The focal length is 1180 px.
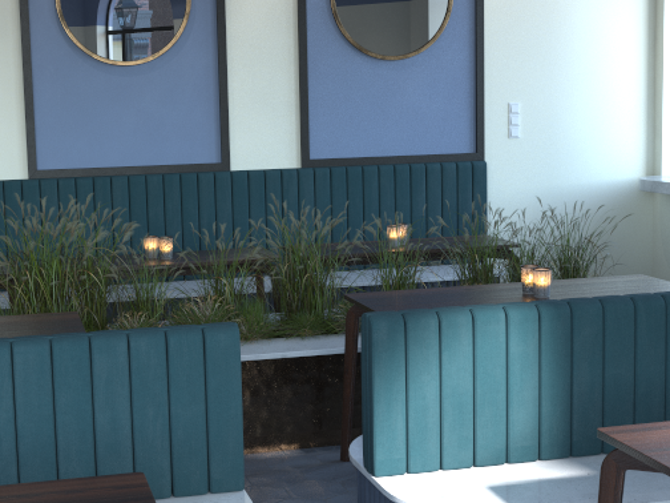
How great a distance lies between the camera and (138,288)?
218 inches

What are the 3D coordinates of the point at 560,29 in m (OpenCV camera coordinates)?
(1.55, -1.53, 8.24)

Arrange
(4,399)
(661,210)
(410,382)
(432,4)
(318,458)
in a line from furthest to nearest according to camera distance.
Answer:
(661,210), (432,4), (318,458), (410,382), (4,399)

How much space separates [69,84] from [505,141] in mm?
2994

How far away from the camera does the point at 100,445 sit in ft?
11.0

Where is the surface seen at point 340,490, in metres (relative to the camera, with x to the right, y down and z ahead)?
(0.02, 0.99, 4.88)

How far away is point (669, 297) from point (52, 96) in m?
4.63

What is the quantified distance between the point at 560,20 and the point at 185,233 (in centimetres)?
299

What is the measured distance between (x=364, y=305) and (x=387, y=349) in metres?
1.30

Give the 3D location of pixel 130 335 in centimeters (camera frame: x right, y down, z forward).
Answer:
(-59, 24, 338)

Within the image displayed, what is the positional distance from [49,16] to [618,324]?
470 cm

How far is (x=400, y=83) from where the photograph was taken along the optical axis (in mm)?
7963

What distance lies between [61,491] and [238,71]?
17.5 ft

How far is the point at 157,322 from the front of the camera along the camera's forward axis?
5567 mm

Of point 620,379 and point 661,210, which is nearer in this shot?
point 620,379

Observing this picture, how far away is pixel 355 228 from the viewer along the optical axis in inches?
311

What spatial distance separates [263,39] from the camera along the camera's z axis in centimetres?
767

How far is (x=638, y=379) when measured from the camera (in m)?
3.84

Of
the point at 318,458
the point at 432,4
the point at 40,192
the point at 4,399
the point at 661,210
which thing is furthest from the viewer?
the point at 661,210

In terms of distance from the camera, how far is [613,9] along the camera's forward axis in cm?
833

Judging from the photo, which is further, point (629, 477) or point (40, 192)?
point (40, 192)

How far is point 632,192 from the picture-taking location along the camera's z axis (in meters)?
8.55

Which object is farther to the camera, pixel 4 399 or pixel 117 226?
pixel 117 226
